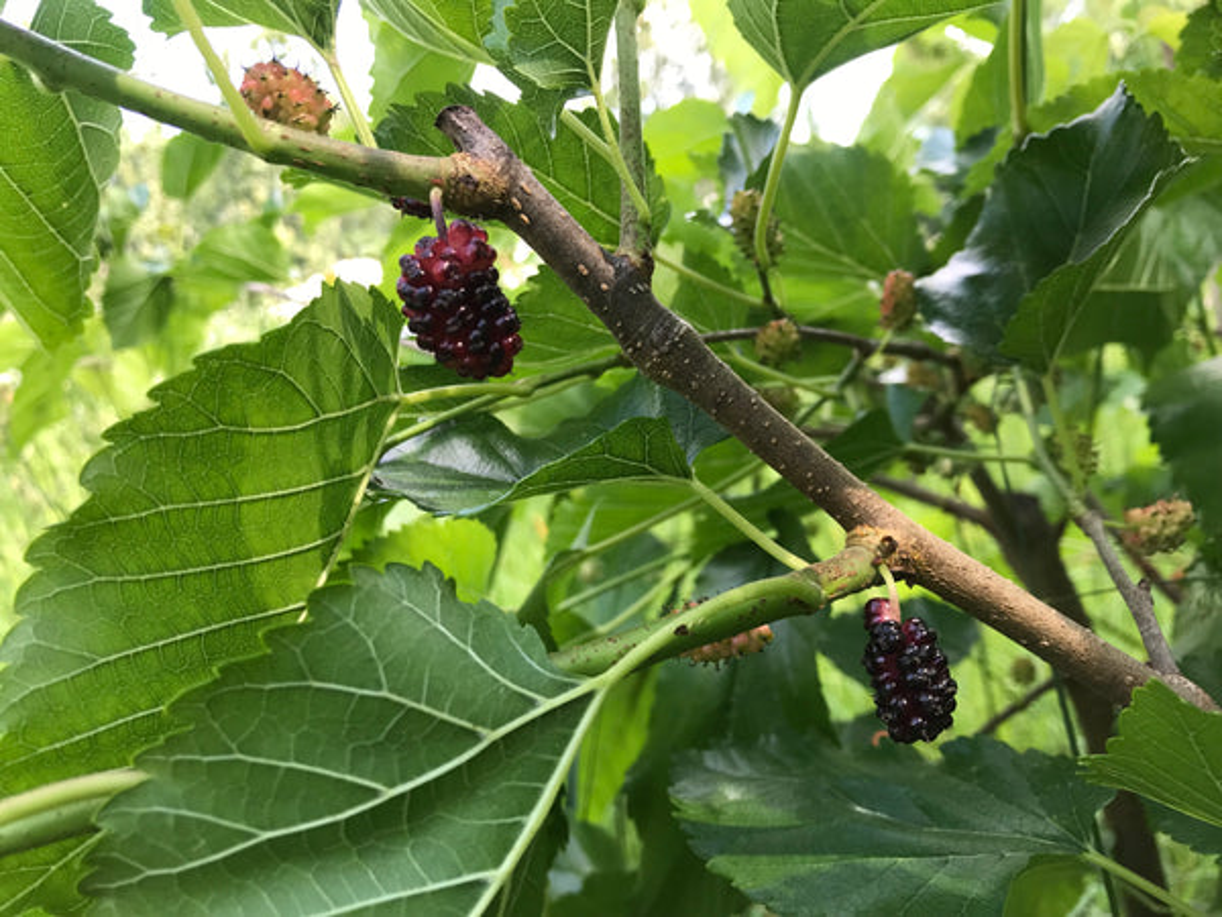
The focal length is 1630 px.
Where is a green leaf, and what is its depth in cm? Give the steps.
Position in the image: (552, 459)
Opposite edges: (377, 479), (719, 426)
Size in the image = √((719 - 377)² + (479 - 426)²) = 346 px
Real size ≈ 6.0 cm
Distance = focal length · real size / size in the image = 1630 · 6.0 / 346 = 28.3 cm
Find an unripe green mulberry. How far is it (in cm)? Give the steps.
Position in the image: (748, 225)
Opposite edges: (736, 192), (772, 259)
Size in the image = √((772 - 736)² + (259 - 192)²) = 76 px
Real size ≈ 1.6 cm
Distance = focal length · real size / size in the image = 1630 · 1.6 / 76 = 34.3 cm
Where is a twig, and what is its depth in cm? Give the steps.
Position in the image: (1017, 706)
Opposite edges: (978, 732), (1056, 679)
Size in the image = √((1056 - 978)² + (732 - 679)²) = 94 px
Real size ≈ 2.4 cm
Distance = focal length · real size / size in the image = 1630 · 2.4 / 94 = 41.6 cm
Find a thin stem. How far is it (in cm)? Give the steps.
Position in the image: (724, 614)
Opposite edges: (561, 667), (870, 565)
Size in the image = √((870 - 561)² + (667 - 565)²) = 325 px
Real size ≈ 4.8 cm
Distance = focal length · real size / size in the image = 1630 · 4.8 / 325 = 24.1 cm
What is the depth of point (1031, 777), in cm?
30.0
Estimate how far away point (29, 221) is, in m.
0.28
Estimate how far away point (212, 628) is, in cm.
25.8
